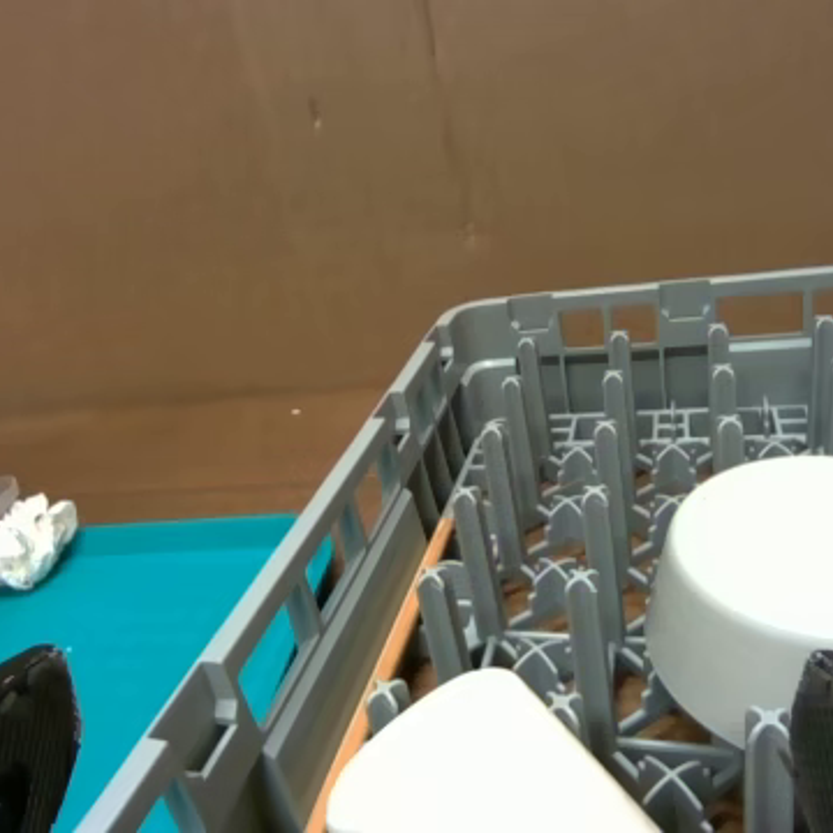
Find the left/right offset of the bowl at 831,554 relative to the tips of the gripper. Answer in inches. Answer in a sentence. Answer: Laterally, the bowl at 831,554 lies away from the gripper tips by 5 inches to the right.
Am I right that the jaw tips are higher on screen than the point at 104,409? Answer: No.
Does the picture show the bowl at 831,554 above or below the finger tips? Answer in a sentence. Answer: The bowl at 831,554 appears above the finger tips in the picture.
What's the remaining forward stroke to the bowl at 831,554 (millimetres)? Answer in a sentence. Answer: Only counting the approach direction, the bowl at 831,554 is forward of the fingertip plane by 119 millimetres.
